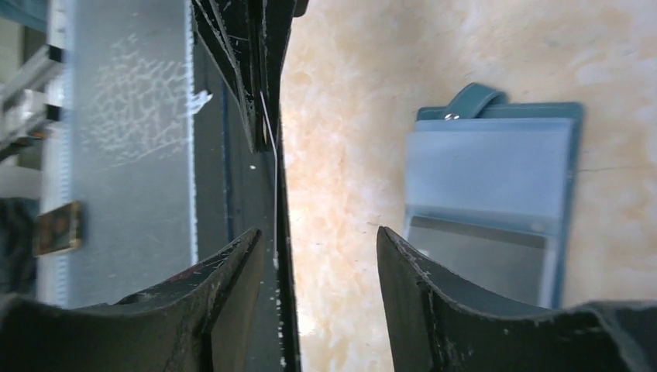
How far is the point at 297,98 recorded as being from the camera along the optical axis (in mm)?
329

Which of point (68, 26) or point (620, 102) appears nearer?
point (620, 102)

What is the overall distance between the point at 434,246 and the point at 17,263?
1067mm

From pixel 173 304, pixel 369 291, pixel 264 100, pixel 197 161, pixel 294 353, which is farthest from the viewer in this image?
pixel 197 161

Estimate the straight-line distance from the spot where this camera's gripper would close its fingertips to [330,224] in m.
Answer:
0.149

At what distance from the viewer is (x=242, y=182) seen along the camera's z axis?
1.175 feet

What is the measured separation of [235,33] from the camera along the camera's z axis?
0.439 feet

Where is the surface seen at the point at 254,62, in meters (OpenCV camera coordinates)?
(-0.031, -0.053, 0.142)

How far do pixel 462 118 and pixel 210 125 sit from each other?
28.1cm

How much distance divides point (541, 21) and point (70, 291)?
71.9cm

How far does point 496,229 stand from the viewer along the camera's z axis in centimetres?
21.5

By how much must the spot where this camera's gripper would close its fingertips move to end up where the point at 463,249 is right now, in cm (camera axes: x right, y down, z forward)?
(9.4, 2.1, 7.3)

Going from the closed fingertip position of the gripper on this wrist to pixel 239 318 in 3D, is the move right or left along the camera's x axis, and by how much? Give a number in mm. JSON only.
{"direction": "left", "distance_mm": 25}

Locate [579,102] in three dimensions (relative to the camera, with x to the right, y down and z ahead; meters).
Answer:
(0.155, -0.053, 0.205)

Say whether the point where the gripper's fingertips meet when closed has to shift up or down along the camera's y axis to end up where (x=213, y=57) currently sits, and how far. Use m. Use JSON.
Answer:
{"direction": "up", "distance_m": 0.089}

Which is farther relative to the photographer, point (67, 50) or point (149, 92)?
point (67, 50)

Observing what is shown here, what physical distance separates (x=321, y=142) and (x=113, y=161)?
38.0 cm

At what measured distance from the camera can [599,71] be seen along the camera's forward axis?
201 millimetres

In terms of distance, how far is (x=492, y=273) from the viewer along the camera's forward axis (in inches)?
8.30

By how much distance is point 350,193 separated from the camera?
0.946 ft

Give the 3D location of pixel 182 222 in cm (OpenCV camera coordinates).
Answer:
(-17.6, 4.2, 40.2)

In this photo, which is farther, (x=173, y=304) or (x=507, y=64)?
(x=507, y=64)

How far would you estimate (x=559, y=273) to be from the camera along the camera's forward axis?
20.2cm

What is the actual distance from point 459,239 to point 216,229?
256 millimetres

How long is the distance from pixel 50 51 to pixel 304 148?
2.152 ft

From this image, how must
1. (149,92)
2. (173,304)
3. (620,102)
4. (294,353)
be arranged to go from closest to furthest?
(173,304)
(620,102)
(294,353)
(149,92)

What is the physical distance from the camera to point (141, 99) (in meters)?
0.478
